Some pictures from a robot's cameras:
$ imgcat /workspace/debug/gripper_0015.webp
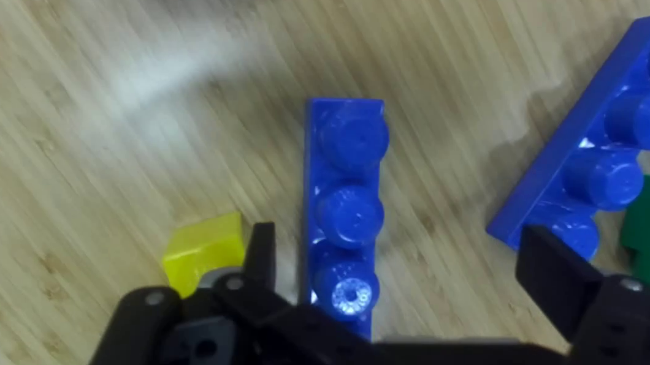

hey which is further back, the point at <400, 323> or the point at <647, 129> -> the point at <400, 323>
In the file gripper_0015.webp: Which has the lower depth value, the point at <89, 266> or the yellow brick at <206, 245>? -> the yellow brick at <206, 245>
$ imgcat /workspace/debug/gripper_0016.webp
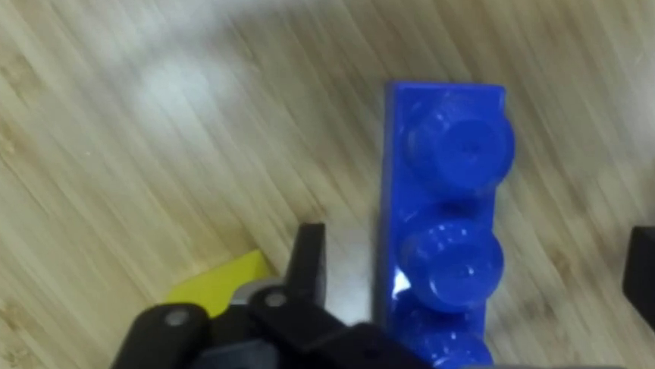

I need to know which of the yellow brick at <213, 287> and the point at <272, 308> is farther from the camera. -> the yellow brick at <213, 287>
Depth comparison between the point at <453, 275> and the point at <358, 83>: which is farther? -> the point at <358, 83>
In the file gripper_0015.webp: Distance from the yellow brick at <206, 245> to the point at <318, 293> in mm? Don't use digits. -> fifty millimetres
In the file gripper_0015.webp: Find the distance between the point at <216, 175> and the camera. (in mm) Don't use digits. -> one hundred ninety-seven millimetres
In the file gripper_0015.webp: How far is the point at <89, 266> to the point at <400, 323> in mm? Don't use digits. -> one hundred forty-nine millimetres
